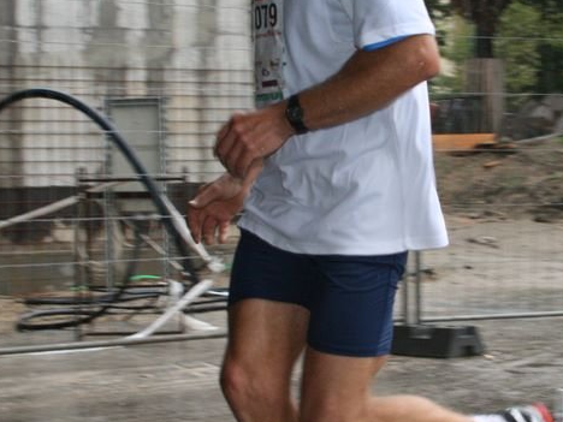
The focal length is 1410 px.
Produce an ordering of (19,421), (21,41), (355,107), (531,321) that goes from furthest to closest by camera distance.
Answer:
(531,321) → (21,41) → (19,421) → (355,107)

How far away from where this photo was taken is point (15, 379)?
7.18 meters

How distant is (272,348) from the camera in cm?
343

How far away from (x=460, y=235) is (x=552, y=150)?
2.92 ft

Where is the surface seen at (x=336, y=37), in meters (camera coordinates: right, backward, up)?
(0.13, -3.37, 0.41)

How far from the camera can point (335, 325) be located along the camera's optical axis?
330 centimetres

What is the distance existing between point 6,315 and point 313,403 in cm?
601

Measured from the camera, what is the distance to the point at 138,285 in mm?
8434

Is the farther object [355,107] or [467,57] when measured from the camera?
[467,57]

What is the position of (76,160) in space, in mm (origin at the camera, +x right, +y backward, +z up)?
(-1119, -7826, 277)

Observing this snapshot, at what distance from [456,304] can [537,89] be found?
1.47 metres

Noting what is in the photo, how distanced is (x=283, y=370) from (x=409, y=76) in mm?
801

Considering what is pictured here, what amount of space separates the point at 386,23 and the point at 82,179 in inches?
189

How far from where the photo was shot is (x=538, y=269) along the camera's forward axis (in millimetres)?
8985

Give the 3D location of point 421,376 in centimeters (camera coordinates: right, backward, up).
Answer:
(69, -693, -82)

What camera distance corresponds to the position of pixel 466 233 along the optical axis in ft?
26.6

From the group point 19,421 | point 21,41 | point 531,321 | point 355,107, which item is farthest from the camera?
point 531,321

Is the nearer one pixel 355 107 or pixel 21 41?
pixel 355 107

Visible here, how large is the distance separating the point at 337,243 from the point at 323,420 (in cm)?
42

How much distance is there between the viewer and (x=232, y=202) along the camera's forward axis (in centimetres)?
341

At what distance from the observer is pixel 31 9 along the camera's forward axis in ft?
23.7

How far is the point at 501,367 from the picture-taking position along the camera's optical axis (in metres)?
7.15
